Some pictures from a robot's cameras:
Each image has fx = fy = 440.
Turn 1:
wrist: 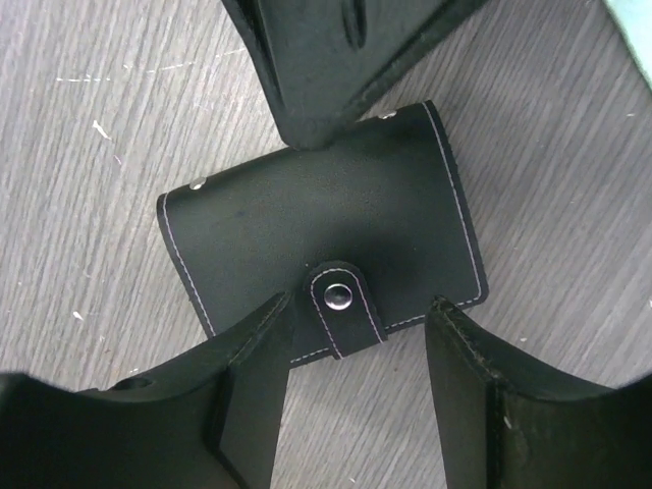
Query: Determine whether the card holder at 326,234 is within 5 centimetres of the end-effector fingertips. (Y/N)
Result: Y
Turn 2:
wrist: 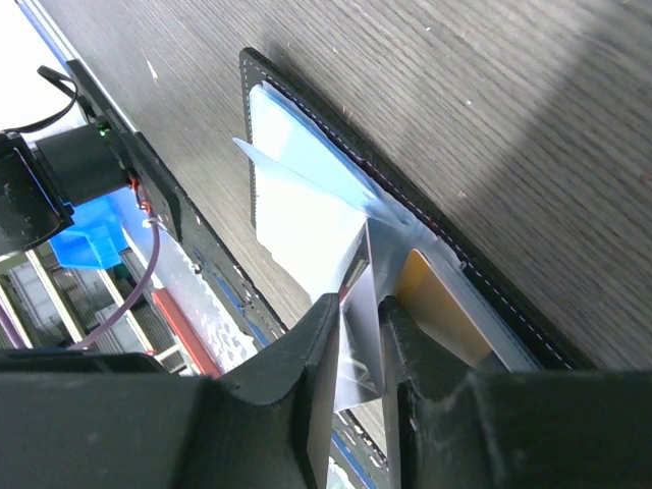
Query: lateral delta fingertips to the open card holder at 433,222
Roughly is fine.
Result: Right by 2 centimetres
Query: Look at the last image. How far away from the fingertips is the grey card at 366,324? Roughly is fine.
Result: Around 1 centimetre
